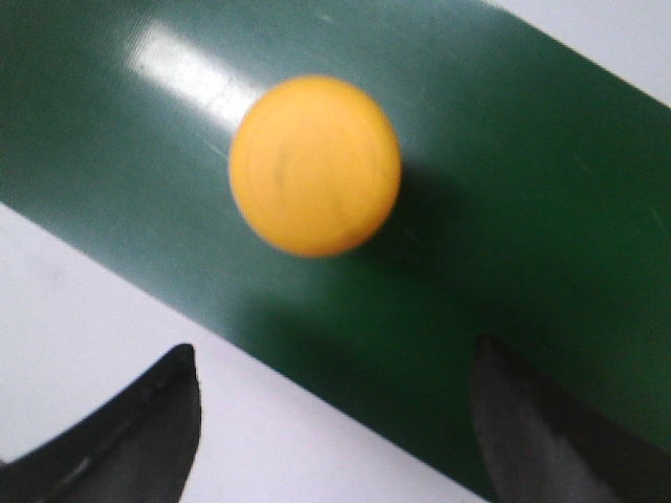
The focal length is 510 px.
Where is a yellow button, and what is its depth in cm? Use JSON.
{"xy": [316, 165], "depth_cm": 11.1}
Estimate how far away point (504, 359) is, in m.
0.101
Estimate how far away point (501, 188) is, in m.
0.185
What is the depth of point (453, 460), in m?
0.194
